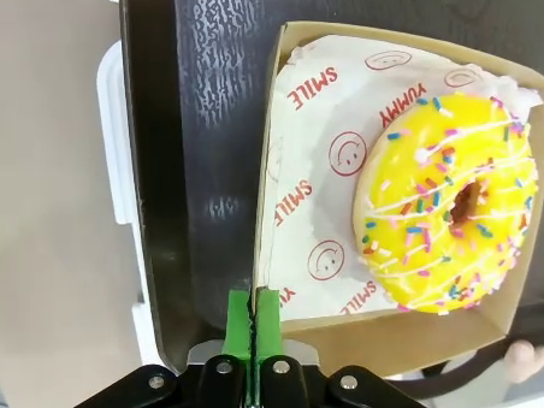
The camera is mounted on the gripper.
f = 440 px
Estimate how far from the lens the surface at (13, 306) is. Answer in metres. No need to be exact. Just the number.
0.45

nearer the camera? the paper box near (306, 137) or the surface at (17, 242)
paper box near (306, 137)

Which sits closer to the camera, the surface at (290, 396) or the surface at (330, 169), in this frame?
surface at (290, 396)

